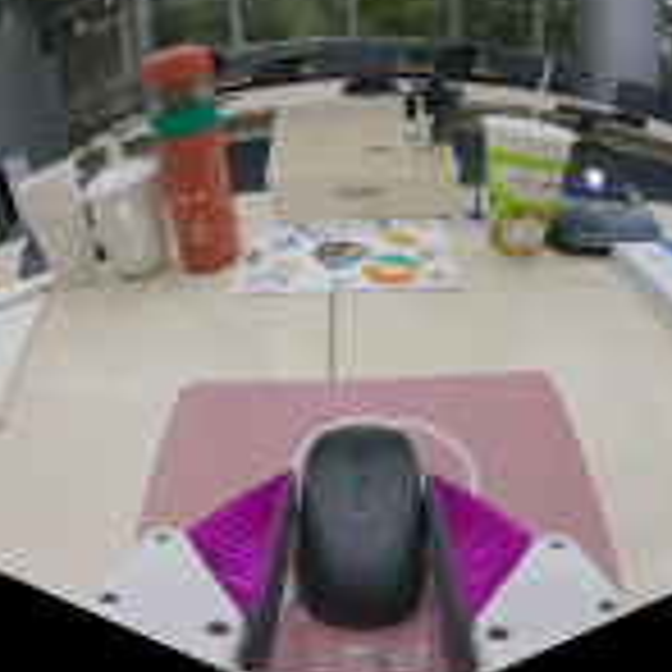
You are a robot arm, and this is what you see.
> the depth at the point at (560,299) in millimeters?
316 mm.
> the depth at the point at (162,450) in millimeters?
228 mm.
> the depth at the point at (308,619) in millimeters?
149 mm.
> the depth at the point at (345,11) in millimeters?
3403 mm.
> the depth at the point at (669,157) in millimeters?
1225 mm.
